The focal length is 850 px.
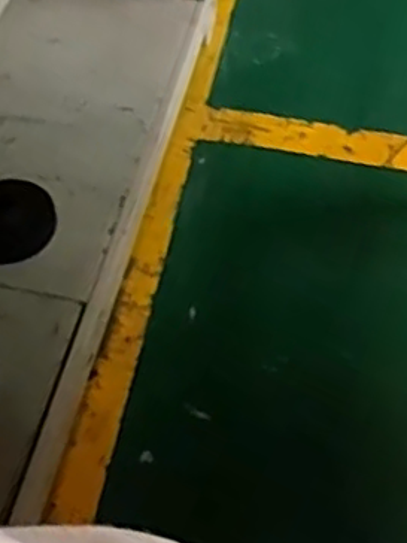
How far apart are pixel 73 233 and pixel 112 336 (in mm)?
158

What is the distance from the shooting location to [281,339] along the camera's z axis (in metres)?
1.250

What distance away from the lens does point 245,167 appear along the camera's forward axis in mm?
1407

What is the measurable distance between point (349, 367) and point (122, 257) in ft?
1.202

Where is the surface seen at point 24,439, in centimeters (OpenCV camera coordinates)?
(-21.7, 20.2, 105.1)

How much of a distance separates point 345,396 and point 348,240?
250mm

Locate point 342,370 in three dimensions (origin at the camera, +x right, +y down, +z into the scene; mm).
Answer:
(202, 143, 1243)

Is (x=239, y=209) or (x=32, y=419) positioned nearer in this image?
(x=32, y=419)

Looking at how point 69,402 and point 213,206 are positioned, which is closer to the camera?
point 69,402

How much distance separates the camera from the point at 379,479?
118.1cm

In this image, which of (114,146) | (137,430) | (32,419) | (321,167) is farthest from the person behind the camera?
(321,167)

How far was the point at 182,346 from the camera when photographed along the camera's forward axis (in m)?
1.236

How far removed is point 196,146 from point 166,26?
21.1cm

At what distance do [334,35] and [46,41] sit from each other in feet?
1.797

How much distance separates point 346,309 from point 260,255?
0.508ft

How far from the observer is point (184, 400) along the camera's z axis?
1.191 m

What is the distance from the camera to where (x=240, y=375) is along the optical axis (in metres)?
1.218

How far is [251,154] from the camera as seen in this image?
142.5 cm

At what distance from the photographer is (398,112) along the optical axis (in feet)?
4.850

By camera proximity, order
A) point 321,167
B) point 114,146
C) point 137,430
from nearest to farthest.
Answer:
point 137,430 → point 114,146 → point 321,167

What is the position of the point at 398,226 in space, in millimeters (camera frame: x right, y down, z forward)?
(314, -73, 1356)

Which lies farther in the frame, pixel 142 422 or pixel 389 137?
pixel 389 137

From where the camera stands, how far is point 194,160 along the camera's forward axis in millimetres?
1409
